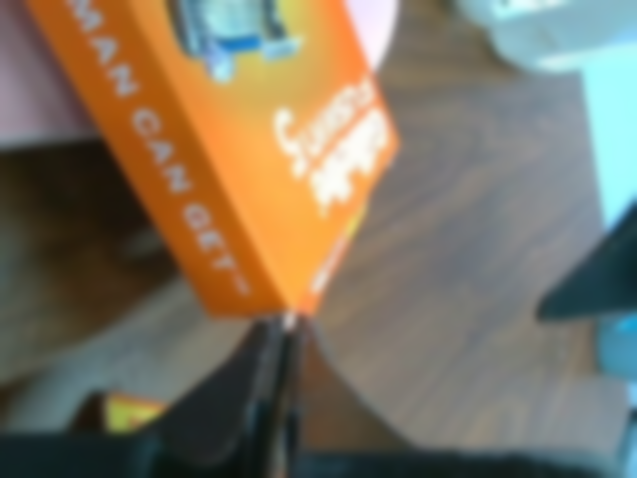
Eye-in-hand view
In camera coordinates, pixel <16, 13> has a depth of 123 mm.
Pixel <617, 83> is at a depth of 671 mm.
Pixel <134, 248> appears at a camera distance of 177 mm.
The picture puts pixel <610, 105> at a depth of 680 mm.
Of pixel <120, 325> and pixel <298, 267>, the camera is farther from pixel <120, 325>.
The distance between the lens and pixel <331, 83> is 167 mm.
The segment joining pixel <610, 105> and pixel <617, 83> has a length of 26 mm.
